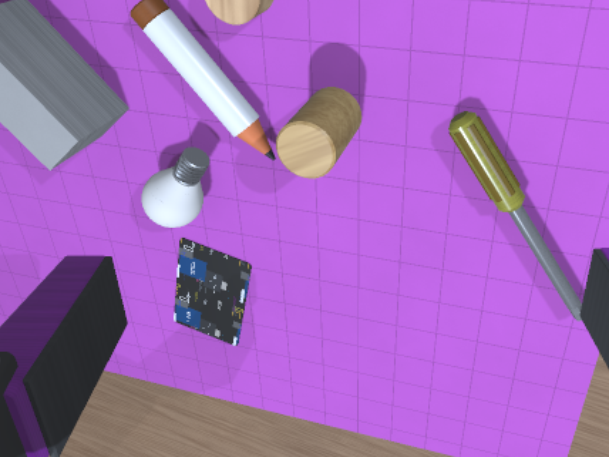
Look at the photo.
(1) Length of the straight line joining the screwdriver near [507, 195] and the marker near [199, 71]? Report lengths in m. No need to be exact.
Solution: Roughly 0.17 meters.
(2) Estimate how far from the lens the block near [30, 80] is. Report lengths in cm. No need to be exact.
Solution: Roughly 33 centimeters.
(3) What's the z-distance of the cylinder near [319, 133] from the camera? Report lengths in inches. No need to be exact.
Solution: Roughly 11 inches.
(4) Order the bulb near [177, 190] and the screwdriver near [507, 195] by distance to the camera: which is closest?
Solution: The screwdriver.
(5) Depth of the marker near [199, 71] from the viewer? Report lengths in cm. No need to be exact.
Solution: Roughly 32 centimeters.
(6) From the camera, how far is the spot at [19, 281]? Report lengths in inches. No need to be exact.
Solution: Roughly 20 inches.
